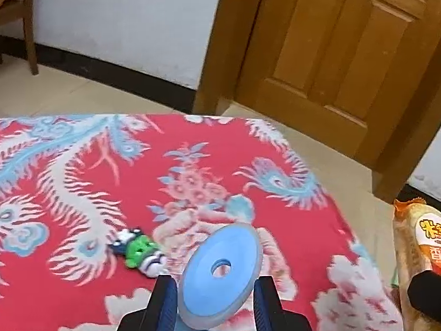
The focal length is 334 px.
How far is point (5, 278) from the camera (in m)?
0.20
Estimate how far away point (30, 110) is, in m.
1.28
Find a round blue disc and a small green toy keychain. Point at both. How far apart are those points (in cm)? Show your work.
Round blue disc: at (220, 281), depth ≈ 13.4 cm
Small green toy keychain: at (139, 254), depth ≈ 22.8 cm
Gap in the image plane ≈ 5.6 cm
Depth gap = 22.8 − 13.4 = 9.4 cm
Distance = √(gap in the image plane² + depth gap²) = √(5.6² + 9.4²) = 10.9 cm
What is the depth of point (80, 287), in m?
0.21
